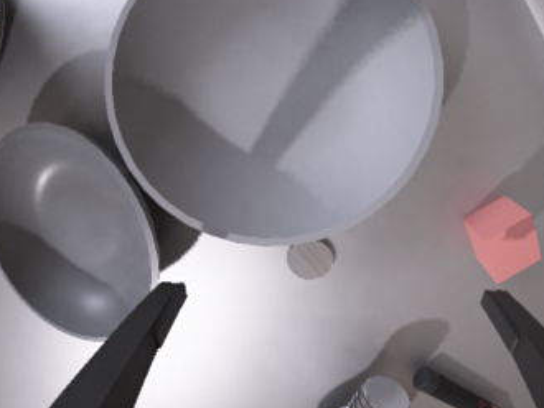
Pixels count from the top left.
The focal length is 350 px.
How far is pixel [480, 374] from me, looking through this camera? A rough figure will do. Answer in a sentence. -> It's roughly 15 cm from the lens.
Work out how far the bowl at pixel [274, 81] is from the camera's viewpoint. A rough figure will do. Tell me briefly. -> Maybe 12 cm.
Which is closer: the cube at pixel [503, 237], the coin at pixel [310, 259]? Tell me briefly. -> The cube, I think.
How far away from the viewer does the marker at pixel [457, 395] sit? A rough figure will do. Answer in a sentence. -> The marker at pixel [457, 395] sits about 15 cm away.
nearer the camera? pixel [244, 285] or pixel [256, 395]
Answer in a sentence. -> I'd say pixel [244, 285].
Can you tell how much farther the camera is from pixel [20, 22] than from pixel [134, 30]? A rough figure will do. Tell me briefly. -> 2 cm farther.
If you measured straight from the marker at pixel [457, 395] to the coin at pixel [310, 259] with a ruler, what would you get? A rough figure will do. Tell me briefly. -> 12 cm or so.
